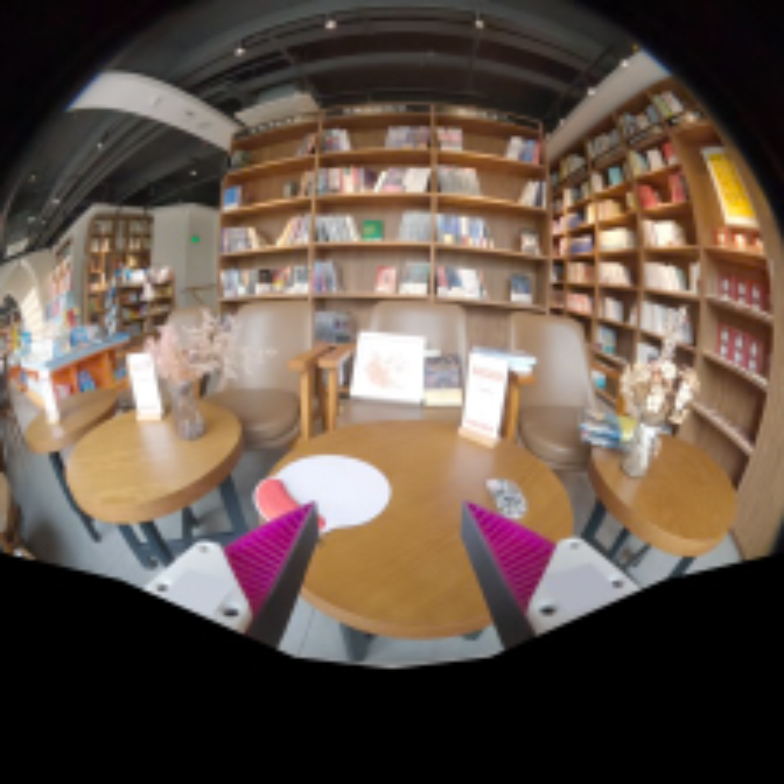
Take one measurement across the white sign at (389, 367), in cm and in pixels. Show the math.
True span ≈ 28.6 cm
Edge pixels: (356, 364), (422, 370)
Apparent span = √((422 − 356)² + (370 − 364)²) = 66 px
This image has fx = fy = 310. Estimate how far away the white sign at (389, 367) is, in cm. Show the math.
Depth = focal length × true span ÷ apparent span = 310 × 28.6 ÷ 66 = 134.3 cm
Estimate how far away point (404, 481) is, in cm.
59.7
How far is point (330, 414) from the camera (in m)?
1.196
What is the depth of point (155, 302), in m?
4.052
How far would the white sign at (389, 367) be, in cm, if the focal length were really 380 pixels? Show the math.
Depth = focal length × true span ÷ apparent span = 380 × 28.6 ÷ 66 = 164.7 cm
